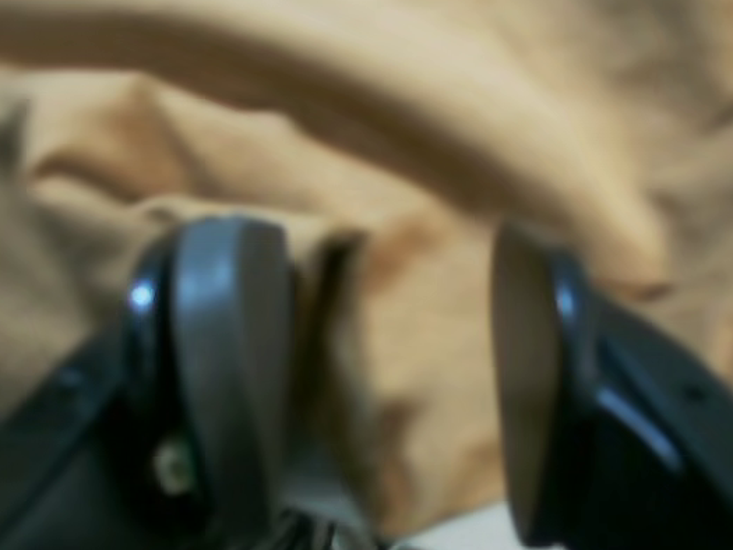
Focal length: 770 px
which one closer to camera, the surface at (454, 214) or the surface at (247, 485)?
It's the surface at (247, 485).
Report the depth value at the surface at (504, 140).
It's about 0.136 m away.
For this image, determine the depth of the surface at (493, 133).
That's 0.137 m.
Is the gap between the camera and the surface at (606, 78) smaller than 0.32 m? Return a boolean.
true
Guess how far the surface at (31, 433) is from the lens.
Its depth is about 0.076 m.
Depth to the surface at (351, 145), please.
About 0.141 m.
